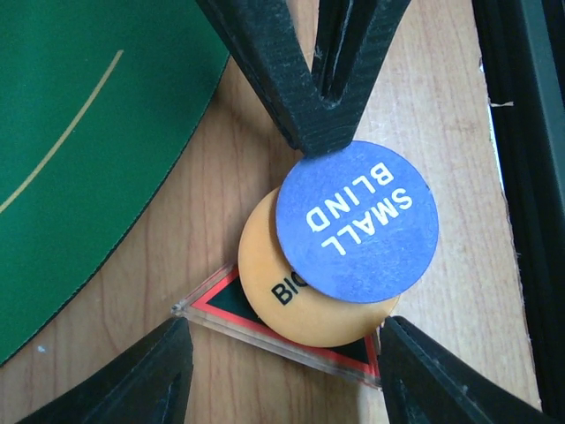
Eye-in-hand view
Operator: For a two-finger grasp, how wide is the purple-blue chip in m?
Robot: 0.046
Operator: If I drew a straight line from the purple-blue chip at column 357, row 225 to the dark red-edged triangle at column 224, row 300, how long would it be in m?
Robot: 0.046
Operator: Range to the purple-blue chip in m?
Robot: 0.097
